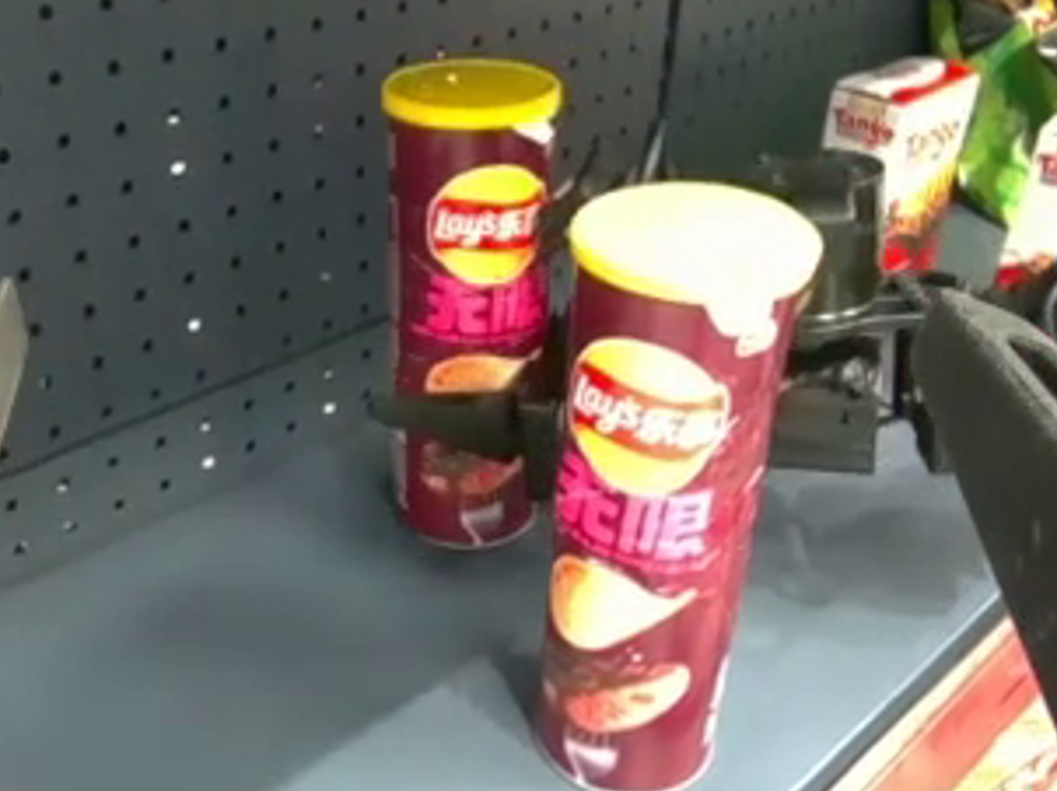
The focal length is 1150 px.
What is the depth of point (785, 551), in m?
0.545
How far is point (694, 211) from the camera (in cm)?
35.9
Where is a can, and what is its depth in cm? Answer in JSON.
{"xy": [698, 253], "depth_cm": 34.0}
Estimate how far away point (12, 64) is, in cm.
45.9
